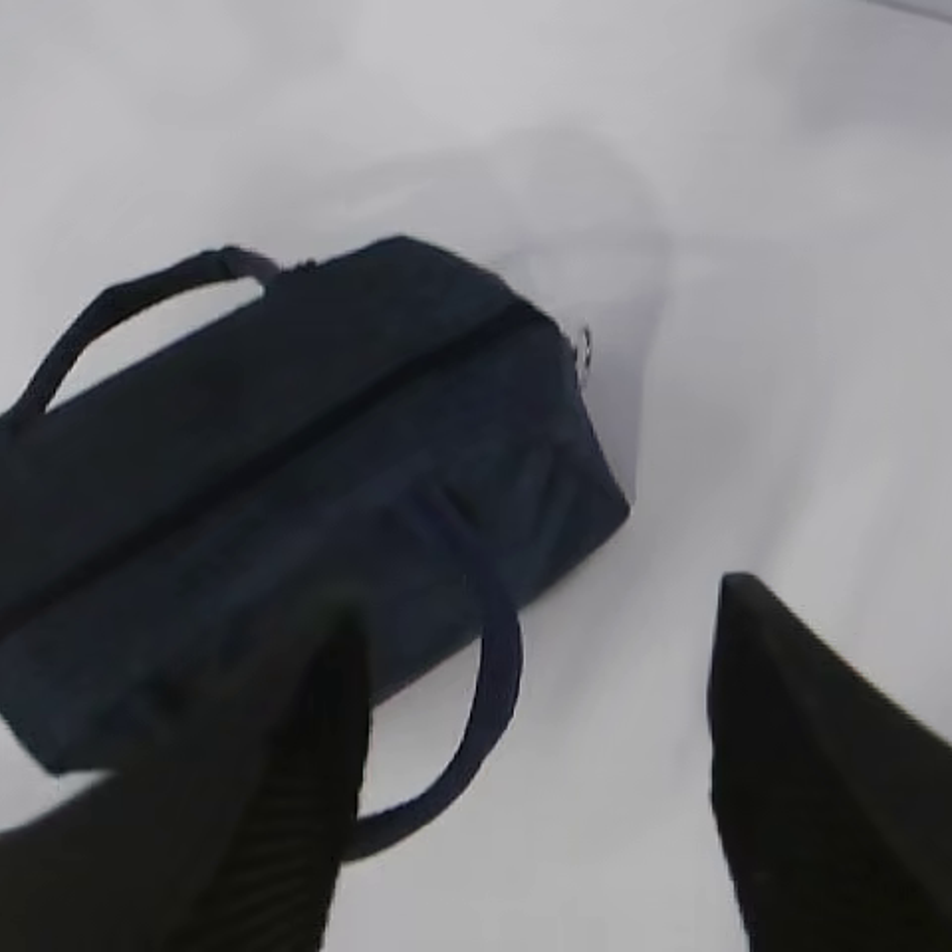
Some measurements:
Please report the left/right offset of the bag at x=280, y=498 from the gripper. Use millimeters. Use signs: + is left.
81
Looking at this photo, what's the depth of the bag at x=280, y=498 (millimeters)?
327
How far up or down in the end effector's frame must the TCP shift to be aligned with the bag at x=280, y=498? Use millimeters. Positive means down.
80
